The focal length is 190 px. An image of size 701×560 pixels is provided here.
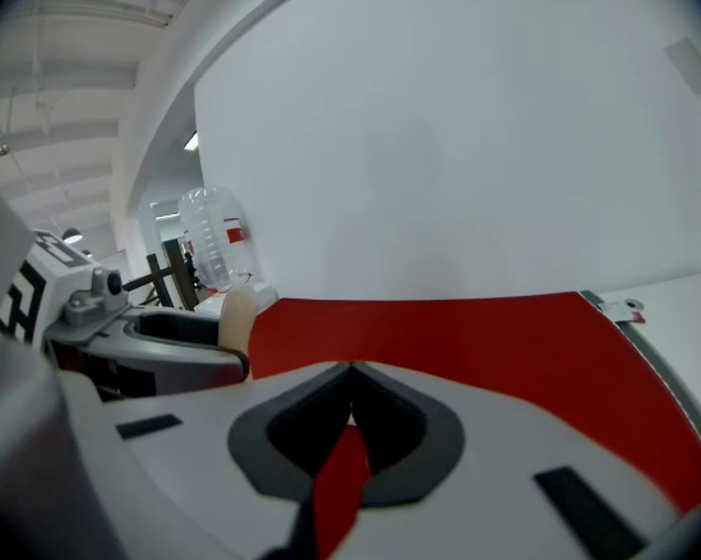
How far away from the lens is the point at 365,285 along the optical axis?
68.1cm

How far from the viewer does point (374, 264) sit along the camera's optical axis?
639 mm

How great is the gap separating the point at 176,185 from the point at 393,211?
15.389 ft

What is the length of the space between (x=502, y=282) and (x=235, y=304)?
2.164ft

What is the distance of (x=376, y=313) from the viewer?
0.613 m

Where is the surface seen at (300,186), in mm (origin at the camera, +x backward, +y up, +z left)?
(-626, 330, 177)

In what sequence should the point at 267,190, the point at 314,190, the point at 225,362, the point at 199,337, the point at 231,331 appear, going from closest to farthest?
1. the point at 225,362
2. the point at 231,331
3. the point at 199,337
4. the point at 314,190
5. the point at 267,190

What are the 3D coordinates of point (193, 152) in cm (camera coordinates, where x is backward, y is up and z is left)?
(-284.7, 262.2, 328.9)

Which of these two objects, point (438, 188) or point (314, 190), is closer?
point (438, 188)

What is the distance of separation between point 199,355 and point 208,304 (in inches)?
30.89

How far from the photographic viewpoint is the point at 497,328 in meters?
0.412

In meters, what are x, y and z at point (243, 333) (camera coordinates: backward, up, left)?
(-0.120, -0.037, 0.073)

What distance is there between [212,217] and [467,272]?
0.928 m

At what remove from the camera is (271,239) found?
2.507 feet

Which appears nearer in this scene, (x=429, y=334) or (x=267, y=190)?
(x=429, y=334)

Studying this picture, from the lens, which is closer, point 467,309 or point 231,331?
point 231,331

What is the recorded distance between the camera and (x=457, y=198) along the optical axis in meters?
0.467

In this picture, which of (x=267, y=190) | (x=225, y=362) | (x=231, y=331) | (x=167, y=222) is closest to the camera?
(x=225, y=362)

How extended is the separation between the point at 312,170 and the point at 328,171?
2.54 inches

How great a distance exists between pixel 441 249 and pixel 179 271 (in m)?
2.182

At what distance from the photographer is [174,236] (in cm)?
321.1

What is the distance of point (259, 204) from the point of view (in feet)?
2.363

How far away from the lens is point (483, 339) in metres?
0.394
